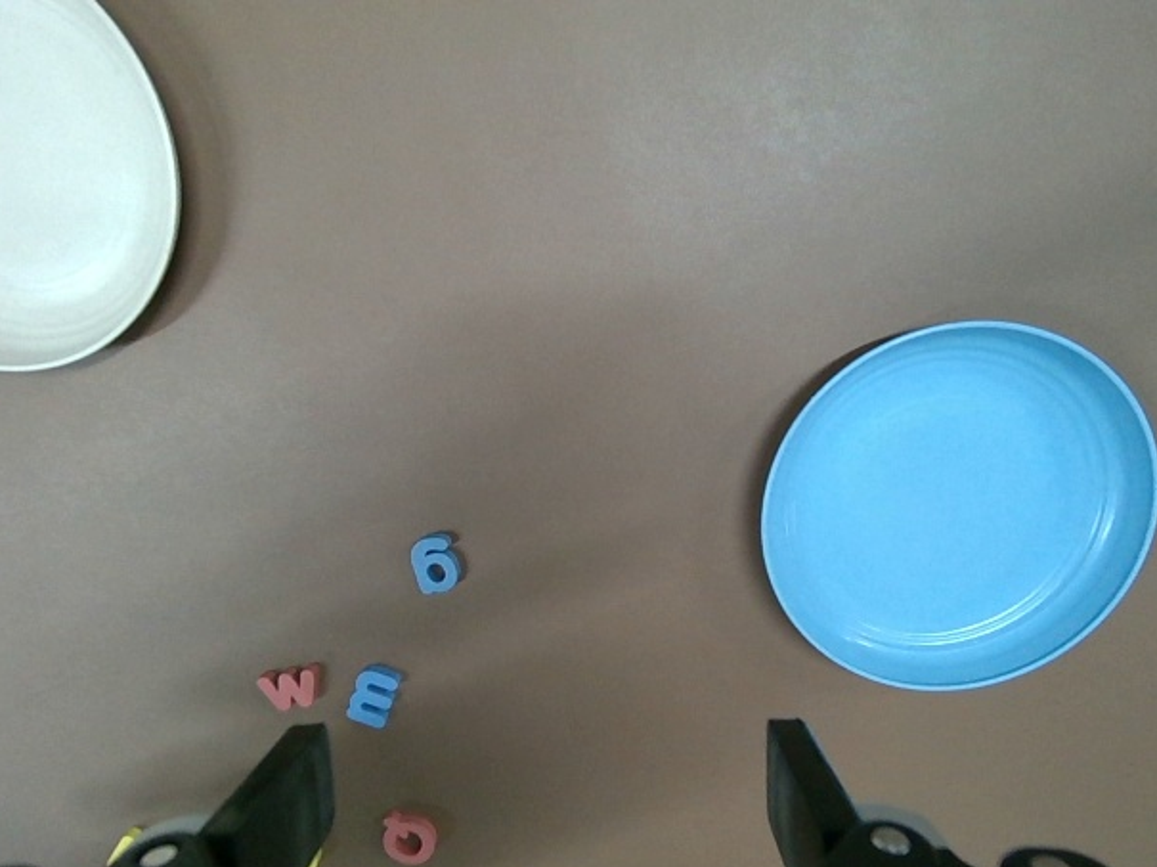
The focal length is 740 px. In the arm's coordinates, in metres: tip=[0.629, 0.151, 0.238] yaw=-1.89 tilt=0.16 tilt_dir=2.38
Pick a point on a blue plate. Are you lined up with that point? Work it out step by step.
Blue plate: at (960, 504)
Where the gripper would land: (605, 456)
Offset right in the image ≈ 0.188 m
Offset up in the image ≈ -0.025 m
Image right, in the arm's axes = (cos(yaw), sin(yaw)) = (cos(-1.89), sin(-1.89)) = (-0.314, -0.949)
Image up, in the arm's axes = (-sin(yaw), cos(yaw)) = (0.949, -0.314)
Move = offset right × image right + offset up × image up = 0.188 × (-0.314, -0.949) + (-0.025) × (0.949, -0.314) = (-0.083, -0.171) m
New position = tip + move = (0.629, 0.151) + (-0.083, -0.171) = (0.546, -0.020) m
Length of the move = √((-0.083)² + (-0.171)²) = 0.190 m
Lined up (within 0.02 m)? 0.190 ≥ 0.02, so no
